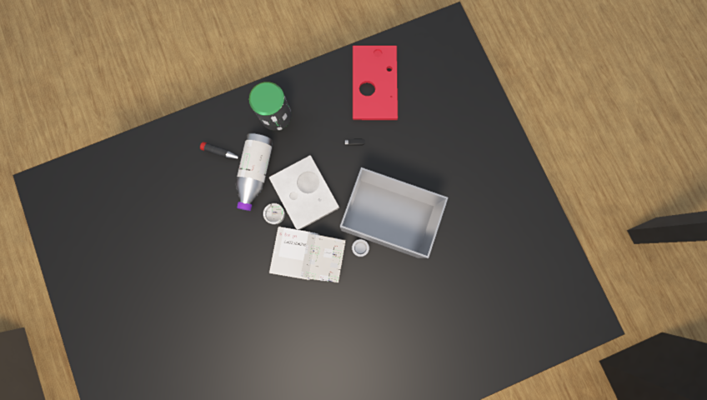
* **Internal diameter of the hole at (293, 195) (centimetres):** 2.0
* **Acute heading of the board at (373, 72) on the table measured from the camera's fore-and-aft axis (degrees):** 1
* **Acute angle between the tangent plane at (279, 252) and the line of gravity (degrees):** 90
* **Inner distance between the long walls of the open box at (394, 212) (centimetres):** 12.1
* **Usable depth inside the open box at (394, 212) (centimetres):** 12.0
